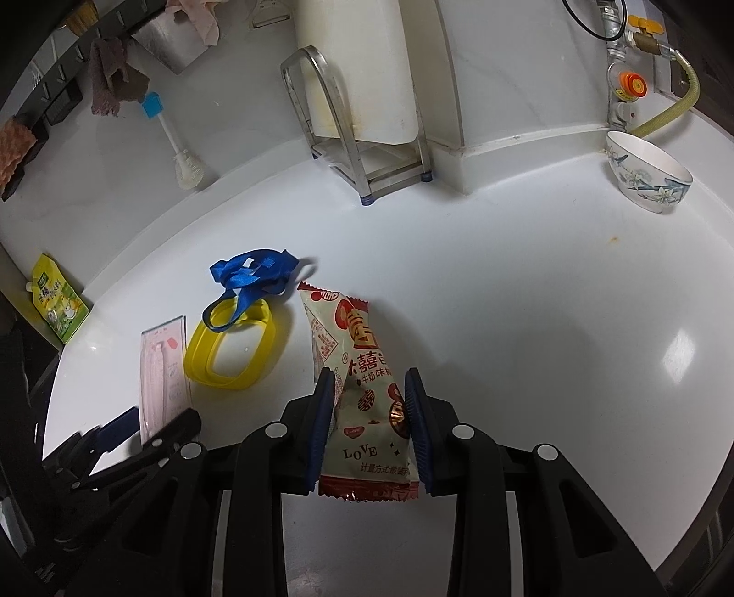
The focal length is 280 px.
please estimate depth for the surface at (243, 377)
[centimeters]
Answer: 16.4 centimeters, roughly.
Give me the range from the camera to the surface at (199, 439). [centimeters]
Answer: I'd say 15.1 centimeters.
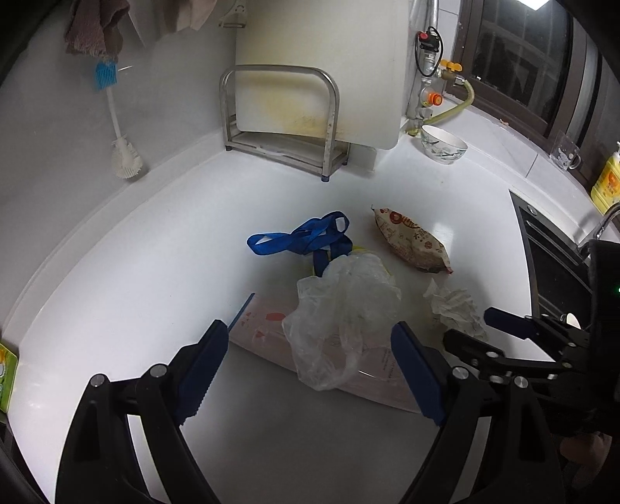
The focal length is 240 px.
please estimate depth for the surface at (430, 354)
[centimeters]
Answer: 8.2 centimeters, roughly.
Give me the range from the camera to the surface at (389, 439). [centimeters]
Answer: I'd say 14.4 centimeters.
